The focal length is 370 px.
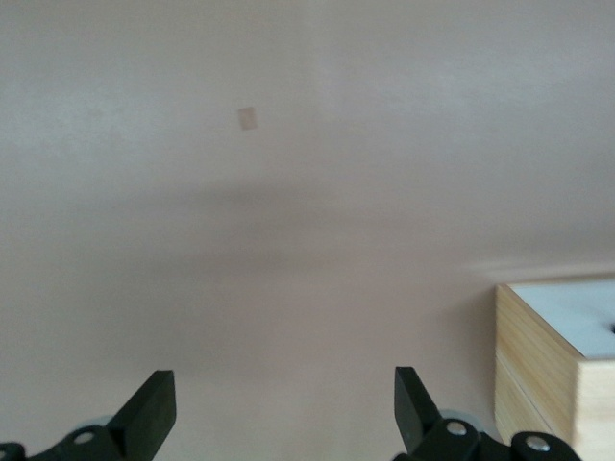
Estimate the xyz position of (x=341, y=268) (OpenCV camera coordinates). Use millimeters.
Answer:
(47, 51, 566)

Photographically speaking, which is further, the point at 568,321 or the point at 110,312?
the point at 110,312

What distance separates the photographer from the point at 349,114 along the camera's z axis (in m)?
0.505

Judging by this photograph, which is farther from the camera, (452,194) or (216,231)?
(216,231)

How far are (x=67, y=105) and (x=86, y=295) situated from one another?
29.8 cm

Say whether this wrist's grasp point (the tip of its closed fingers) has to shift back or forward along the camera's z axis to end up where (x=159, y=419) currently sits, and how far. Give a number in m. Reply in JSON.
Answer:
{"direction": "back", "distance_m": 0.028}

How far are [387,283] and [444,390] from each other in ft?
0.702

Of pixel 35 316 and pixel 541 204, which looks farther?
pixel 35 316

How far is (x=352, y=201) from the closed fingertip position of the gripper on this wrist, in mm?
395

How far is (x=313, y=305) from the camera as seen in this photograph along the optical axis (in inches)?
23.04

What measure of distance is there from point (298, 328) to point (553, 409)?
0.348m

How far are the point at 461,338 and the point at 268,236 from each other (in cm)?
34.2

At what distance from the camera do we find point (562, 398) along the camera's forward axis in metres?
0.391

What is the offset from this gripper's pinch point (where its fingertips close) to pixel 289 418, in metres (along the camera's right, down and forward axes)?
(-0.026, 0.259, 0.484)

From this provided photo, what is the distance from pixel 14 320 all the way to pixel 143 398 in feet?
2.241

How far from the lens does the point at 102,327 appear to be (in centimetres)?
62.5

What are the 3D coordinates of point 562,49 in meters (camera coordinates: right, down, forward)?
(0.317, -0.233, 0.465)

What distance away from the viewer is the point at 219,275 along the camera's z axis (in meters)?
0.583

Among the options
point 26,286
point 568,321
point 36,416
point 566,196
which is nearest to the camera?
point 568,321

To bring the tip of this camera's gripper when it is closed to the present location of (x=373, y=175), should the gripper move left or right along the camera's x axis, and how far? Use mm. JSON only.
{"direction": "right", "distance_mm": 99}

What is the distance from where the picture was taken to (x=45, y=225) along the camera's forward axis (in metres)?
0.581

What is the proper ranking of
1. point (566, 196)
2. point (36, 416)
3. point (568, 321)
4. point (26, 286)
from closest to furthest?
1. point (568, 321)
2. point (566, 196)
3. point (26, 286)
4. point (36, 416)

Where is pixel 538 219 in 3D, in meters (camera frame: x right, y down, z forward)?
(0.324, -0.022, 0.525)

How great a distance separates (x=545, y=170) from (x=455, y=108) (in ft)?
0.503

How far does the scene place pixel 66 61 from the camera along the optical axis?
20.16 inches

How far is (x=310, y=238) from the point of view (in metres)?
0.556

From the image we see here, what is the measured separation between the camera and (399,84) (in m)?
0.490
